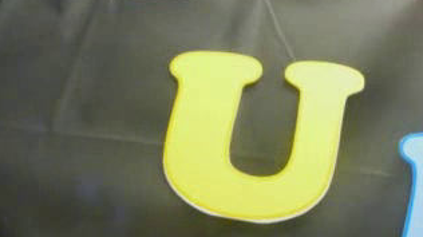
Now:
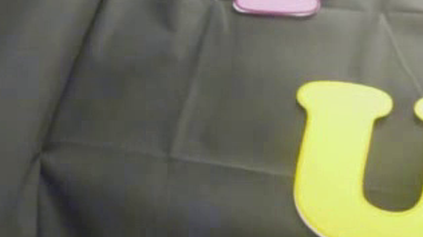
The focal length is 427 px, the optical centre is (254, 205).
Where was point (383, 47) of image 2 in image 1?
[260, 17]
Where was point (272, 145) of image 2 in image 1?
[147, 115]
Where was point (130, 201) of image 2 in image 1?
[16, 177]
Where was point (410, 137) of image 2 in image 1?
[280, 102]
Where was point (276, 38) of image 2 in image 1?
[158, 14]
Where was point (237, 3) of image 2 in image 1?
out of view
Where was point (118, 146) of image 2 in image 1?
[7, 125]
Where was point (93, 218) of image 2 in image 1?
out of view
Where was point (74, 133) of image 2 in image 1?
out of view
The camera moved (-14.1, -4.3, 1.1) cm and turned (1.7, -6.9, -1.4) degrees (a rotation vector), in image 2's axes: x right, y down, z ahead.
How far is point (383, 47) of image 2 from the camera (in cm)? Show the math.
In image 1: (260, 17)
Lens distortion: too large to triangulate
Depth by eye ~ 78.2 cm
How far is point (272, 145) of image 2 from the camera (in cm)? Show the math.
In image 1: (147, 115)
Lens distortion: too large to triangulate
Depth by eye ~ 79.9 cm
